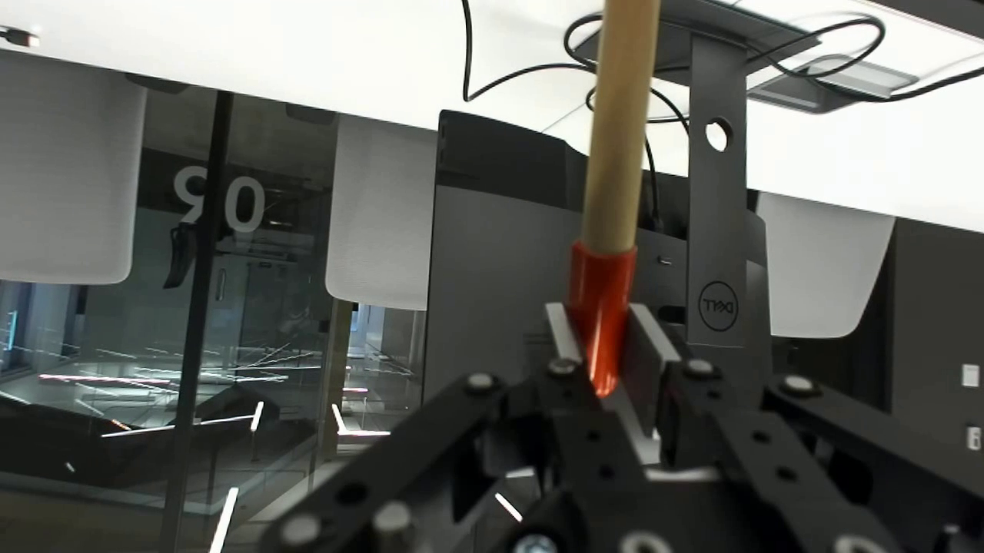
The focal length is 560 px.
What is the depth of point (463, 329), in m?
0.545
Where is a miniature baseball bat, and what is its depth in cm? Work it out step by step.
Position in the image: (615, 185)
Edges: (584, 194), (639, 199)
Apparent span = √((639 − 584)² + (199 − 194)²) = 55 px
Actual span ≈ 1.5 cm
Distance = focal length × actual span / apparent span = 560 × 1.5 / 55 = 15.3 cm
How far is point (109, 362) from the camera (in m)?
4.396
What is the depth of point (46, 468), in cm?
416.1
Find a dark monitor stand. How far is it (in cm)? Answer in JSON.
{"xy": [717, 230], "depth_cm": 63.0}
